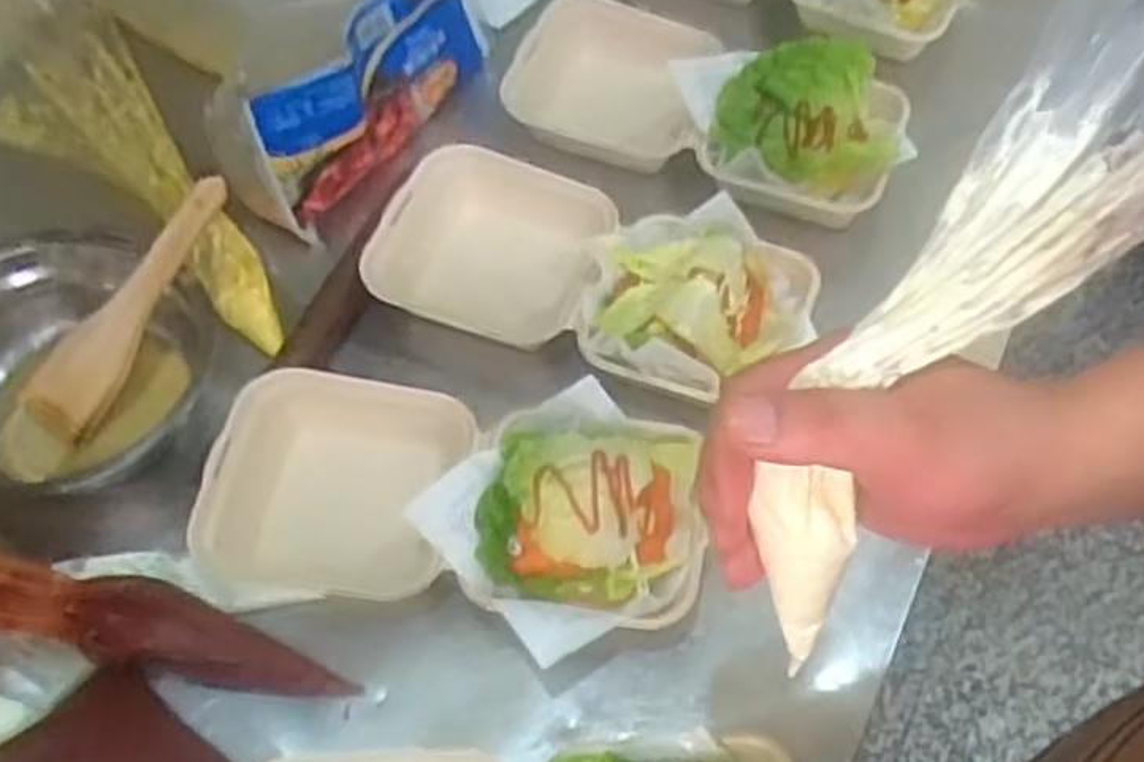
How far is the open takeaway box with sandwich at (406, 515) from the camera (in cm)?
67.6
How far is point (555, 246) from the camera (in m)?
0.731
